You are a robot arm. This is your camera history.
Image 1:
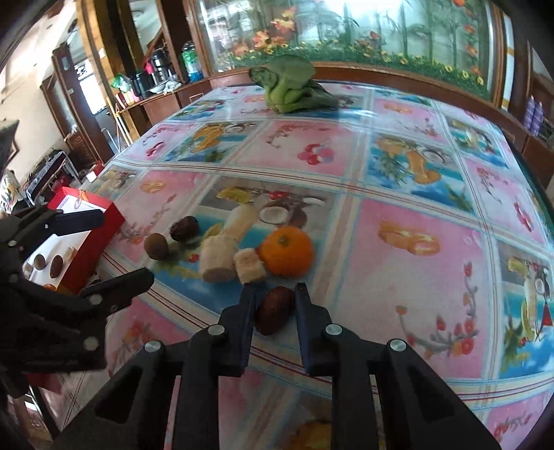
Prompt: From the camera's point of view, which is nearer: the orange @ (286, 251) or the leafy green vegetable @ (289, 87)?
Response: orange

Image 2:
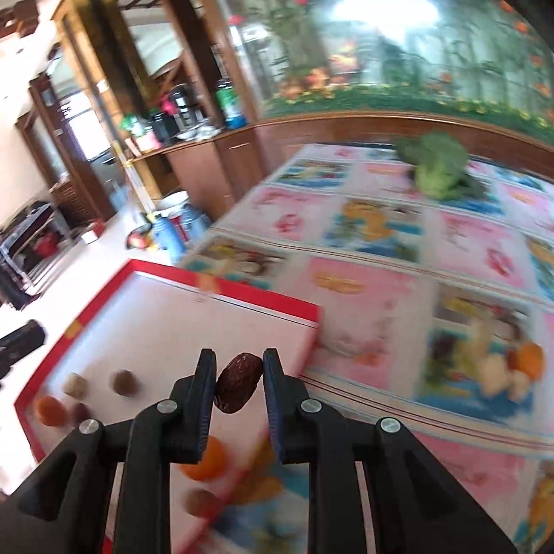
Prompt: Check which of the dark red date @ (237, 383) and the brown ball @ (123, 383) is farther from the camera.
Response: brown ball

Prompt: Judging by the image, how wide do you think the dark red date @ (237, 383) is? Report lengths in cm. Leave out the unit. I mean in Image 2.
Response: 1.7

